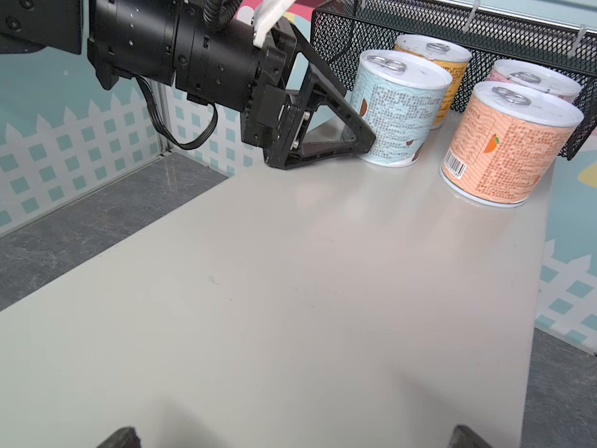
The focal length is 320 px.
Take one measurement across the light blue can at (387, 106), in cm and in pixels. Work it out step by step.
True span: about 7.3 cm
Edge pixels: (351, 93), (433, 123)
Apparent span = sqrt((433 - 351)^2 + (123 - 93)^2) = 87 px
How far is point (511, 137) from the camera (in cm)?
22.0
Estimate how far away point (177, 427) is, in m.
0.118
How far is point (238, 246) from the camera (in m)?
0.185
